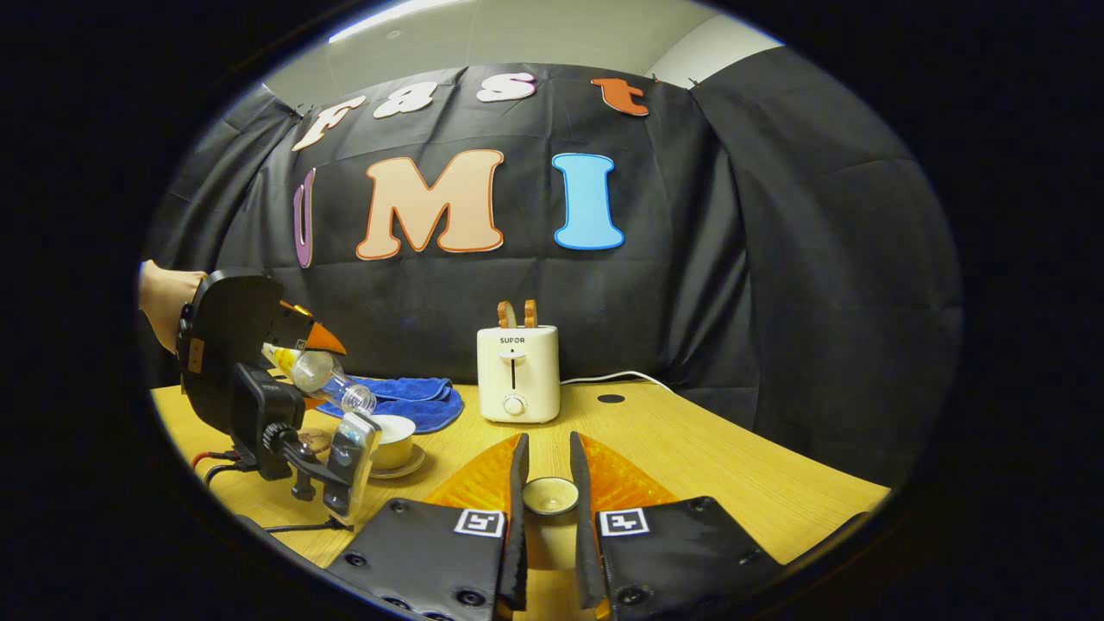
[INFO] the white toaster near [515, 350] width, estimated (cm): 13
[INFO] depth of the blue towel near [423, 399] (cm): 47
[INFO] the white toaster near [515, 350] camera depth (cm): 42
